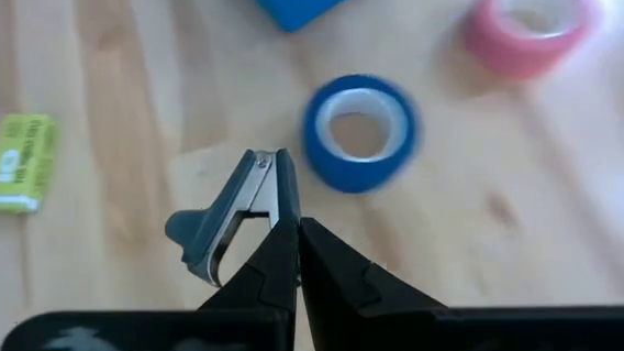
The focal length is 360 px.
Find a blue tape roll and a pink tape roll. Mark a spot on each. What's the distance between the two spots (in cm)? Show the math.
Blue tape roll: pixel (356, 94), depth ≈ 19.4 cm
Pink tape roll: pixel (532, 14), depth ≈ 21.1 cm
Difference across the image ≈ 12.1 cm
Depth difference = 21.1 − 19.4 = 1.7 cm
Distance = √(difference across the image² + depth difference²) = √(12.1² + 1.7²) = 12.2 cm
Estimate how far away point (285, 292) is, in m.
0.063
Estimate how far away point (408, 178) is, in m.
0.201
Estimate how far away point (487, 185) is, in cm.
19.6
